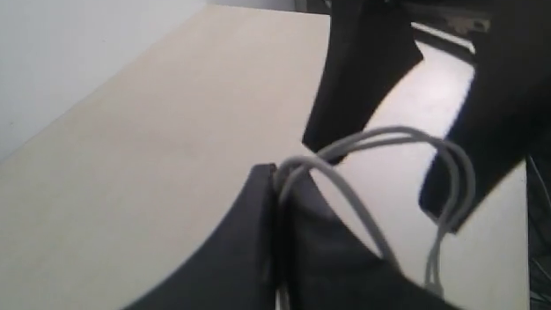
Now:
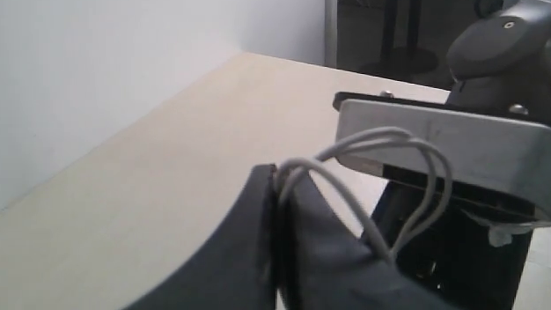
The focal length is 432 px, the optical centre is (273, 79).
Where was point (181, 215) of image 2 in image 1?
[157, 173]
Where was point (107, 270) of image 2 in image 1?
[85, 235]
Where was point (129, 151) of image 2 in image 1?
[97, 115]
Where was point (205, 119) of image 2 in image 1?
[174, 76]
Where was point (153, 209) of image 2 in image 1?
[127, 170]
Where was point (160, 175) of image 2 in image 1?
[132, 136]
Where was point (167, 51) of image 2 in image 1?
[126, 9]
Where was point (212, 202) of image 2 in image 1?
[187, 158]
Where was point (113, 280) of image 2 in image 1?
[91, 243]
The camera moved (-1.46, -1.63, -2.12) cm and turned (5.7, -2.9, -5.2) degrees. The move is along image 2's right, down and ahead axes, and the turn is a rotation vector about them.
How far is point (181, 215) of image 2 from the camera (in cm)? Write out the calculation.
In image 1: (157, 173)
Lens distortion: small
Without the rotation = (157, 173) rotated by (-5.7, 2.9, 5.2) degrees = (167, 207)
Shift in x = 167 − 181 = -14 px
Pixels from centre = 167 − 273 = -106 px
Depth = (focal length × move right − pixels from centre × move ahead) / shift = (432 × (-1.46) − (-106) × (-2.12)) / (-14) = (-630.72 − 224.72) / (-14) = -855.44 / (-14) = 61.1 cm
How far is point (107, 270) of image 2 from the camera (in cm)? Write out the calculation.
In image 1: (85, 235)
Lens distortion: small
Without the rotation = (85, 235) rotated by (-5.7, 2.9, 5.2) degrees = (88, 264)
Shift in x = 88 − 107 = -19 px
Pixels from centre = 88 − 273 = -185 px
Depth = (focal length × move right − pixels from centre × move ahead) / shift = (432 × (-1.46) − (-185) × (-2.12)) / (-19) = (-630.72 − 392.2) / (-19) = -1022.92 / (-19) = 53.8 cm
